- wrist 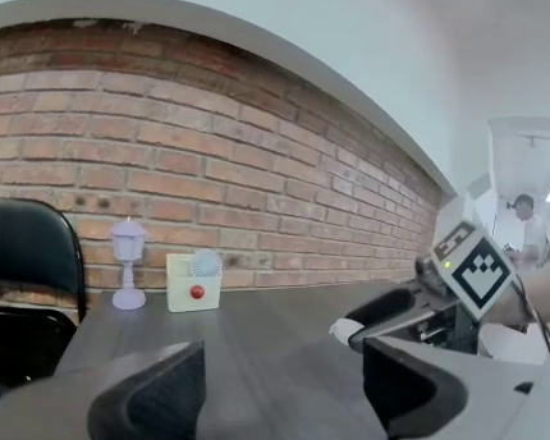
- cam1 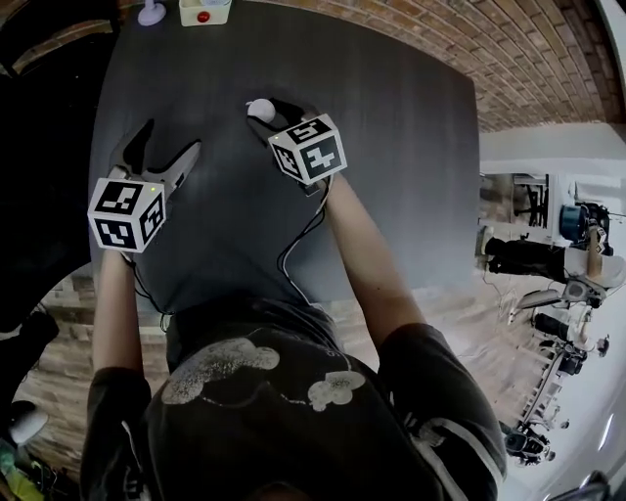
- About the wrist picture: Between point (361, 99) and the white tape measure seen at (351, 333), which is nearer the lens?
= white tape measure seen at (351, 333)
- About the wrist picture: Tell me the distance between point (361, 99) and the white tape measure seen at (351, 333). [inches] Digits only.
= 27
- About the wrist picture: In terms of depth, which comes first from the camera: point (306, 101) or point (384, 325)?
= point (384, 325)
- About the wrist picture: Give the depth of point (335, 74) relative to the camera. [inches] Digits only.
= 20
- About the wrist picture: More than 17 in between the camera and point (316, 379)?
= nope
